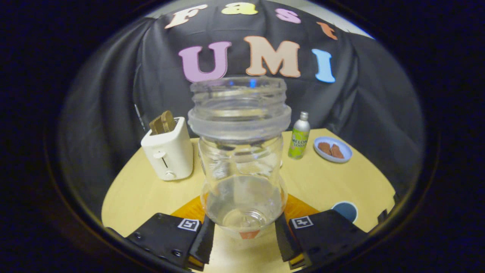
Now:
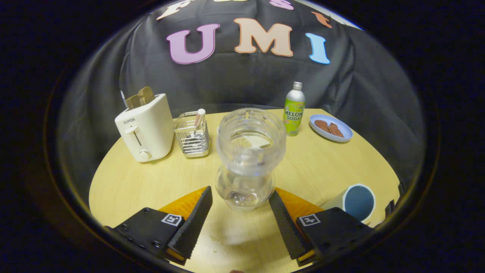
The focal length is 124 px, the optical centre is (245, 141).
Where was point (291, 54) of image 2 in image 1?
[298, 74]
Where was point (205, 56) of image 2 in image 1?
[218, 77]
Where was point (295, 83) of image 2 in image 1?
[302, 114]
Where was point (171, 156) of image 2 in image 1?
[193, 176]
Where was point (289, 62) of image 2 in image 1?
[296, 83]
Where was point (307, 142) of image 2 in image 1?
[310, 164]
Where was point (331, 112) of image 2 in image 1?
[335, 130]
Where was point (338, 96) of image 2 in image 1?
[342, 113]
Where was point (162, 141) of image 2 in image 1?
[186, 164]
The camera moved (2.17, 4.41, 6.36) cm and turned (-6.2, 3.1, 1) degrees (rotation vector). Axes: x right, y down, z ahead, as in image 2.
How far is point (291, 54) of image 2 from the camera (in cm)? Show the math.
Same point in image 1: (298, 74)
Lens distortion: too large to triangulate
Estimated depth ≈ 50.8 cm
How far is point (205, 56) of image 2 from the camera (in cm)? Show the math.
Same point in image 1: (218, 77)
Lens distortion: too large to triangulate
Estimated depth ≈ 47.7 cm
